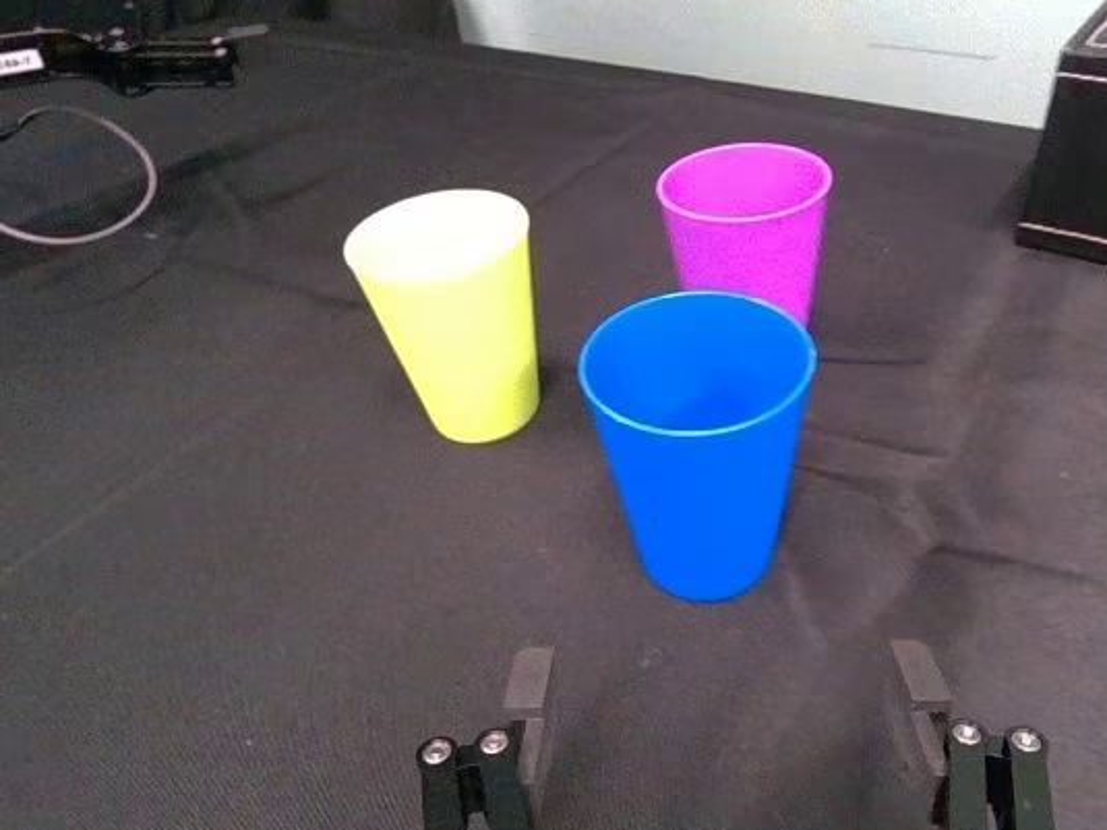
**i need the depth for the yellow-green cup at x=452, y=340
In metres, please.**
Approximately 0.281 metres.

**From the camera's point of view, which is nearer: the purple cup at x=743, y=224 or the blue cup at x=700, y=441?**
The closer one is the blue cup.

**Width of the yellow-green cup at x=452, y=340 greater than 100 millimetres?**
No.

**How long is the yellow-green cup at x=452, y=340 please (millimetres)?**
Around 95 millimetres, longest side.

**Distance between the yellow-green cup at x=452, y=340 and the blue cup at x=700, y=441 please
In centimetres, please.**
Roughly 12.1 centimetres in a straight line.

